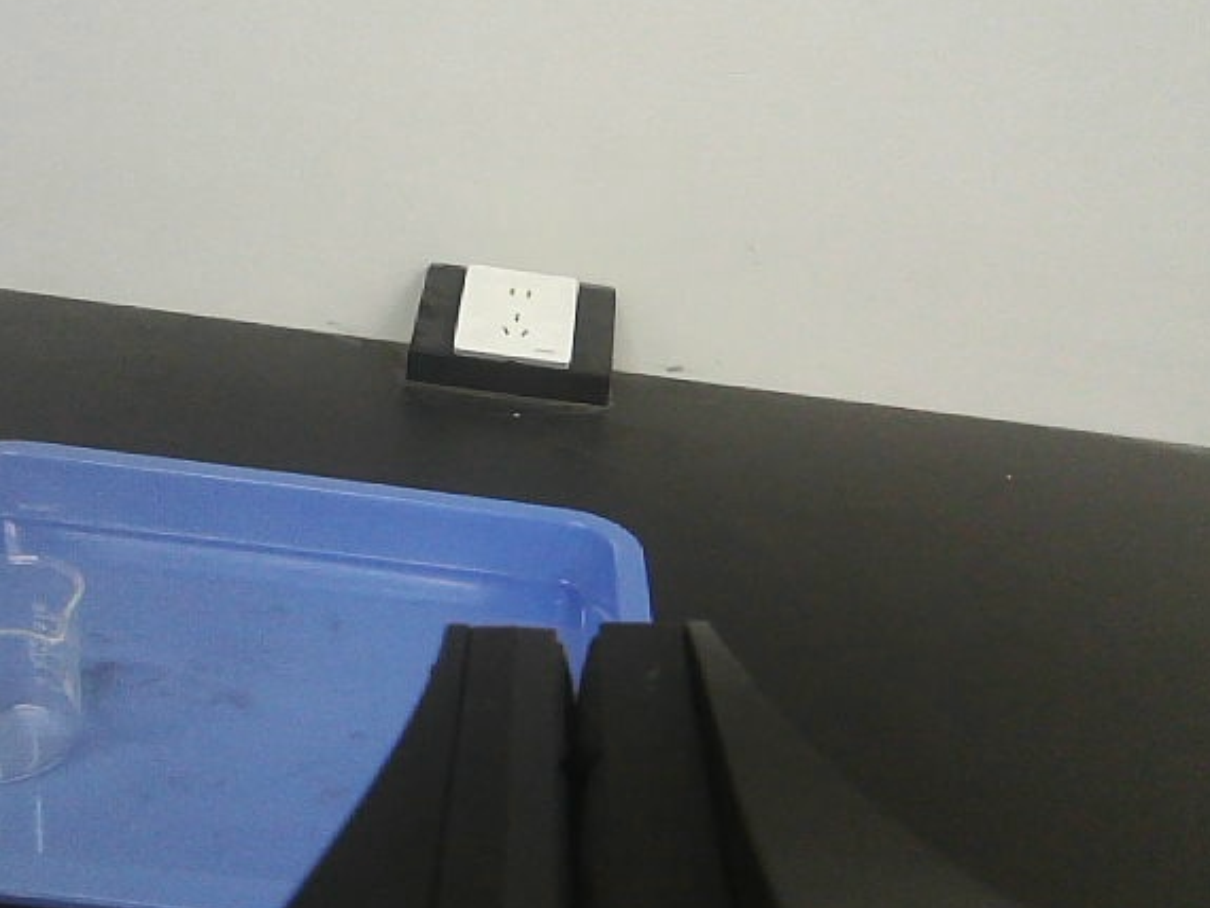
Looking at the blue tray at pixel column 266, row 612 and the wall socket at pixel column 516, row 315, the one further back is the wall socket.
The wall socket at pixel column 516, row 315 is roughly 84 mm across.
